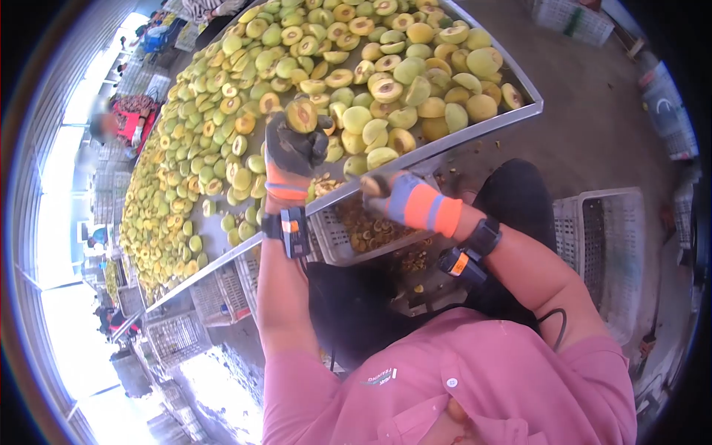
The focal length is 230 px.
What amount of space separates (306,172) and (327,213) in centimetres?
39.5

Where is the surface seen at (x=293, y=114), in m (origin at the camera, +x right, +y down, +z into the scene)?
(-0.097, -0.173, 0.283)

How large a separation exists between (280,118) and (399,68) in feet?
0.824

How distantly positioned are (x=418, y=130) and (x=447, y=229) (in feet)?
0.766

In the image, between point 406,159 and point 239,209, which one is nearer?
point 406,159

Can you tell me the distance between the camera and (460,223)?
0.267m

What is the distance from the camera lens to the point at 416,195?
0.964 feet

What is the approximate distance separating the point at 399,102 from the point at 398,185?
0.717ft

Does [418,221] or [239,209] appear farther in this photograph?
[239,209]

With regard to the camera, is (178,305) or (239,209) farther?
(178,305)

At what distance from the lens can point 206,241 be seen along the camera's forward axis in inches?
26.93

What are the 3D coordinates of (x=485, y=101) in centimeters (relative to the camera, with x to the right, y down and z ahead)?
(21.9, -23.6, 30.7)

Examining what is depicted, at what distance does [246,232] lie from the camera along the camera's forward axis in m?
0.555

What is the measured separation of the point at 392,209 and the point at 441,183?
568 millimetres

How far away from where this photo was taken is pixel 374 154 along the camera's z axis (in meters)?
0.378

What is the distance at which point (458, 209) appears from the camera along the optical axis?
27.1cm

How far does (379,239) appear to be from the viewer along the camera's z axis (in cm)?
76.7

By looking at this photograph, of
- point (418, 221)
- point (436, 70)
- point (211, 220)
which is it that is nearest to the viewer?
point (418, 221)

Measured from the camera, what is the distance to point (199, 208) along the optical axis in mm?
698

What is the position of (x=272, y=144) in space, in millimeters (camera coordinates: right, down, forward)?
(-123, -127, 283)

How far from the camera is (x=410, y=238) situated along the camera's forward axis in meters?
0.584

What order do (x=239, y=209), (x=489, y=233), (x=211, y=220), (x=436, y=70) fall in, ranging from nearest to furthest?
(x=489, y=233) < (x=436, y=70) < (x=239, y=209) < (x=211, y=220)

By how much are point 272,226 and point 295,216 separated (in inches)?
2.27
